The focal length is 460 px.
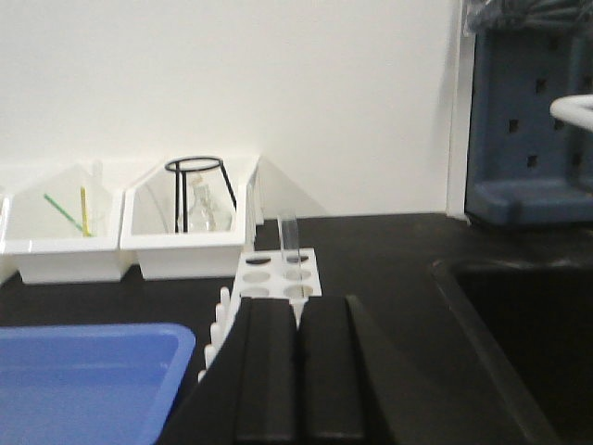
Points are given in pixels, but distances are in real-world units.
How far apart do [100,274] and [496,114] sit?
1.994 ft

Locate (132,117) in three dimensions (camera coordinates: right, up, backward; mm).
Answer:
(-260, 147, -739)

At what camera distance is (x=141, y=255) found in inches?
22.65

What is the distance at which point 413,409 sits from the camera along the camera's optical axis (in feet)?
0.23

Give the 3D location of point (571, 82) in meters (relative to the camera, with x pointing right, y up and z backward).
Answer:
(0.408, 0.186, -0.678)

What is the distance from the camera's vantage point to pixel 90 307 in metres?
0.54

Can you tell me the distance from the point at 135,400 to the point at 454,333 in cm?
29.7

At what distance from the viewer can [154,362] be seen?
0.42 m

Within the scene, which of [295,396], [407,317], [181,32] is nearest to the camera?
[295,396]

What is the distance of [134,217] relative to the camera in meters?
0.58

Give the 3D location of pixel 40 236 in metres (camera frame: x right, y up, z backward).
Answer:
(-0.347, -0.038, -0.633)

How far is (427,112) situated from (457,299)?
0.34 meters

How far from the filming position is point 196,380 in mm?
399

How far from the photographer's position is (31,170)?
76.2cm

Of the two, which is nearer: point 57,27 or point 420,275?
point 420,275

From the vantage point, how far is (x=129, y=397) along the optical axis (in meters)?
0.39

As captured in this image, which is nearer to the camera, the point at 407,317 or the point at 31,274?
the point at 407,317

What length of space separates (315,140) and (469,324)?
39.0cm

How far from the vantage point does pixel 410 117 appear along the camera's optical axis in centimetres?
73.0

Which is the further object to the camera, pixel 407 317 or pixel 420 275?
pixel 420 275

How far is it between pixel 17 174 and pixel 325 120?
0.52 meters

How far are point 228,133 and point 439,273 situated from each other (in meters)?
0.39

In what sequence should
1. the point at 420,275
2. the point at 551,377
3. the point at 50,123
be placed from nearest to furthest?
the point at 420,275, the point at 551,377, the point at 50,123
